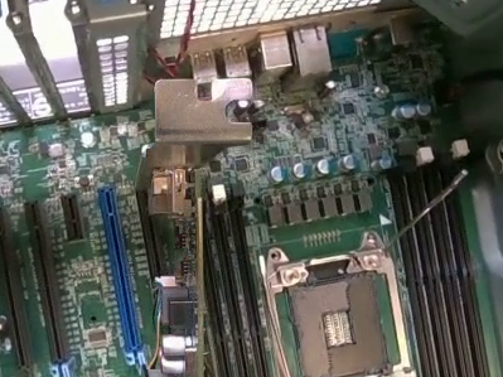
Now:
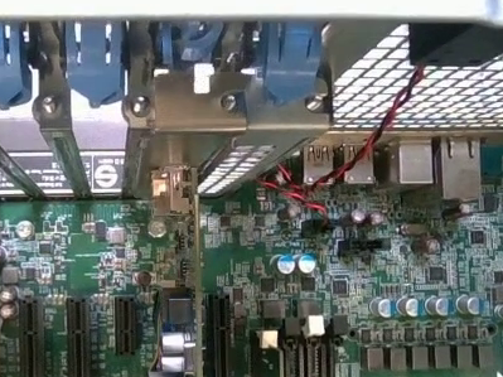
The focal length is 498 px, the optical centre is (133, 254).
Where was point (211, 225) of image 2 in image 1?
[130, 131]
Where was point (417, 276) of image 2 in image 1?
[304, 147]
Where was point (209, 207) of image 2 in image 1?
[127, 117]
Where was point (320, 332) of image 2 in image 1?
[222, 197]
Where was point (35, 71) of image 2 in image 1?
out of view
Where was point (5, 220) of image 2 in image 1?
out of view
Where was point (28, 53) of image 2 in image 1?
out of view
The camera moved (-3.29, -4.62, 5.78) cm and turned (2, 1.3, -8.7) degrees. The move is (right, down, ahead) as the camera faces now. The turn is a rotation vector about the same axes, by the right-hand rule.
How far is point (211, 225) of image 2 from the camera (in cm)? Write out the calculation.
In image 1: (130, 131)
Lens distortion: small
With the camera's turn undone = (130, 131) rotated by (-2, -1.3, 8.7) degrees = (136, 149)
Parallax in y = 149 - 225 = -76 px
Pixels from centre = 149 - 254 = -105 px
Depth = (focal length * move down - pixels from centre * move ahead) / parallax = (498 * (-4.62) - (-105) * 5.78) / (-76) = (-2300.76 - (-606.9)) / (-76) = -1693.86 / (-76) = 22.3 cm
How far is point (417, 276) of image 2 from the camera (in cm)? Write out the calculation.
In image 1: (304, 147)
Lens distortion: small
With the camera's turn undone = (304, 147) rotated by (-2, -1.3, 8.7) degrees = (303, 192)
Parallax in x = 303 - 417 = -114 px
Pixels from centre = 303 - 133 = 170 px
Depth = (focal length * move right - pixels from centre * move ahead) / parallax = (498 * (-3.29) - 170 * 5.78) / (-114) = (-1638.42 - 982.6) / (-114) = -2621.02 / (-114) = 23.0 cm
